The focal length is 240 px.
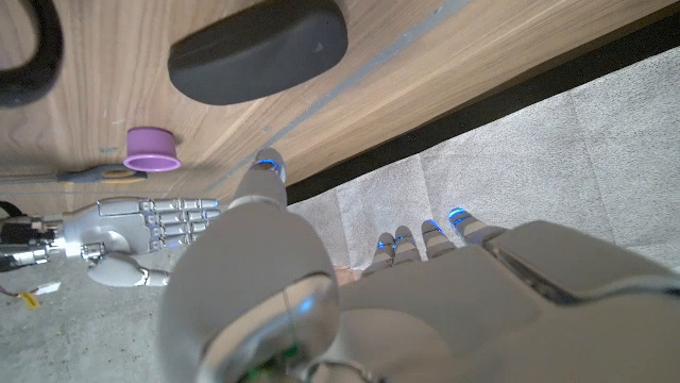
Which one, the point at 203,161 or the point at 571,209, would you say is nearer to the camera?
the point at 571,209

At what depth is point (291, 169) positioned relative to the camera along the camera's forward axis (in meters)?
0.64

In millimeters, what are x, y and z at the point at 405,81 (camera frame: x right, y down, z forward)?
(89, -155, 326)

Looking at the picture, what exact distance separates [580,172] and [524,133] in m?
0.08

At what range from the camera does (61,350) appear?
0.58m

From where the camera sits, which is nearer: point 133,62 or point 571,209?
point 133,62

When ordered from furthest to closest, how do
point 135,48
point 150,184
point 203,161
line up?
point 150,184, point 203,161, point 135,48

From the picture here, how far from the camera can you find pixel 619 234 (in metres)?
0.29

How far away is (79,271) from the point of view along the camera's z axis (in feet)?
2.06

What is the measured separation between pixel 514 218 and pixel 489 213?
0.04 m

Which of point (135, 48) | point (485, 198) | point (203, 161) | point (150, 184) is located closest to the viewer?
point (135, 48)

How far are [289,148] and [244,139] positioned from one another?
3.83 inches

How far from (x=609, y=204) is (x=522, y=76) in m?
0.21

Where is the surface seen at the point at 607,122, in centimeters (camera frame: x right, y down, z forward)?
(33.2, -9.2, 29.4)

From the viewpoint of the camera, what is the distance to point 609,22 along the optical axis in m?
0.29

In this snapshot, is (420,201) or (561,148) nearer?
(561,148)

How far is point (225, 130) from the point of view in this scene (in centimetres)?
36.1

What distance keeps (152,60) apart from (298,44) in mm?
136

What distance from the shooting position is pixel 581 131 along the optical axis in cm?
30.8

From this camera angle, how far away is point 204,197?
0.75m

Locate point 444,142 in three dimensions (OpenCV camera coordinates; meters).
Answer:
(0.188, -0.102, 0.428)

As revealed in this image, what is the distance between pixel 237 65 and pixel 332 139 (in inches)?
11.75

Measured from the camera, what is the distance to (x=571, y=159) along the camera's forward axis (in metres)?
0.32
